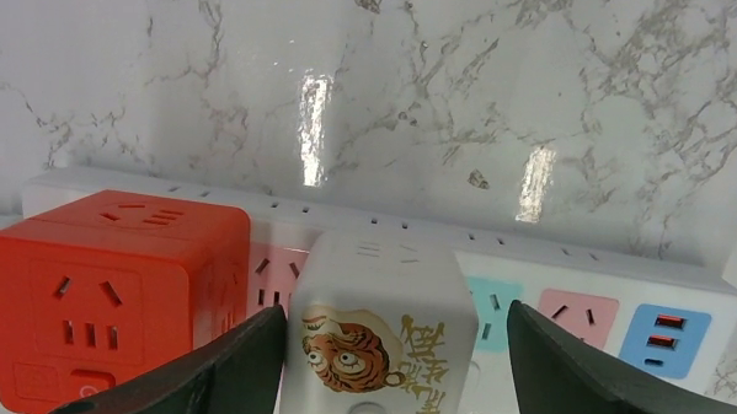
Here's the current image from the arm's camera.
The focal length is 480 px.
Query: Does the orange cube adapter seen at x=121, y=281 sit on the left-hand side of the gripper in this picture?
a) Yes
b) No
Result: a
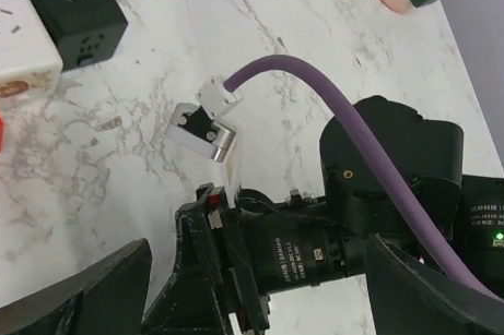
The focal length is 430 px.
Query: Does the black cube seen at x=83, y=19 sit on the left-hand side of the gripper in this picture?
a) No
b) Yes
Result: b
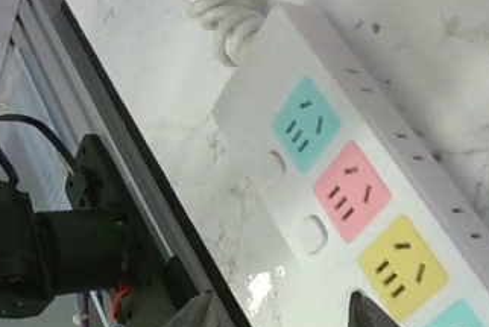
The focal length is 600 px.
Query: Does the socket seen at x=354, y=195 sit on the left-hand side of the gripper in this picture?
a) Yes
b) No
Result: b
